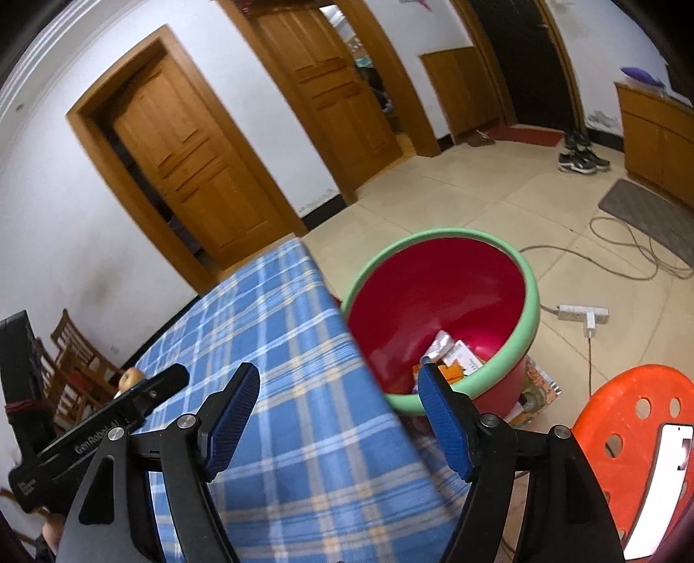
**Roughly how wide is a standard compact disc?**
A standard compact disc is about 12 centimetres across.

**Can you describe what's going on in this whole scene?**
A dark gripper with blue pads is held over a table covered in a blue plaid cloth, in a home with white walls and wooden doors. Next to the table is a red tub with a green rim and a few small items inside. Shoes, a mat and cables lie on the tiled floor, and an orange plastic seat with a phone-like device on it is at the right.

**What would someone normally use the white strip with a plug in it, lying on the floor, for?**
Powering electrical devices

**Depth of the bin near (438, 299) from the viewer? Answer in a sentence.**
Measured from the camera, the bin near (438, 299) is 16.1 inches away.

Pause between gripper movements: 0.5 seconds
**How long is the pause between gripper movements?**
0.5 seconds

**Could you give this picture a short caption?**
A robot gripper reaches over a checked tablecloth toward a round tub in a tiled room.

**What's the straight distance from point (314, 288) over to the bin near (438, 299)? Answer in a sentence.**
The bin near (438, 299) lies at a distance from point (314, 288) of about 7.8 inches.

